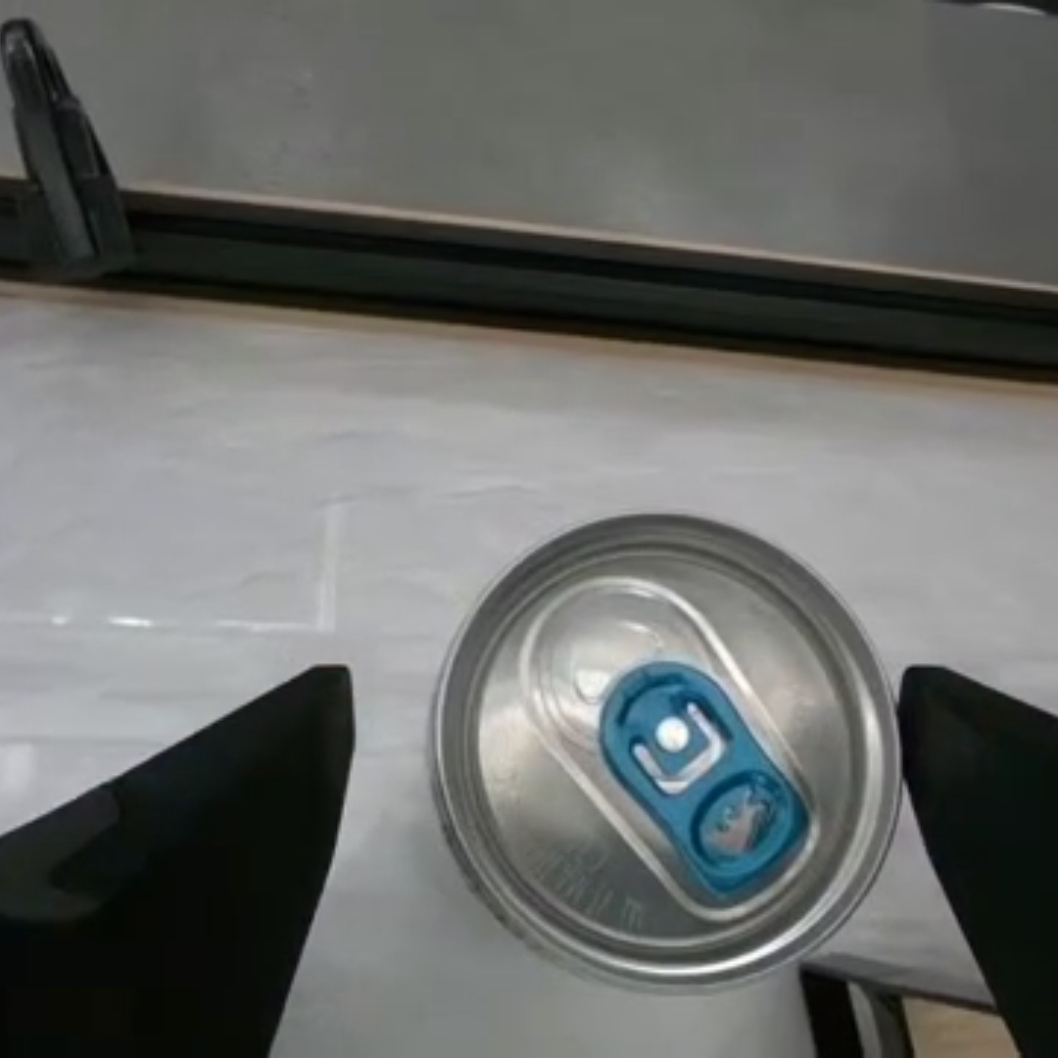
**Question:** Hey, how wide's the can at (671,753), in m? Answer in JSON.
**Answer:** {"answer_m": 0.050}

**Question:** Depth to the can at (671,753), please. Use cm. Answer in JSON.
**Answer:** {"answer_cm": 10.1}

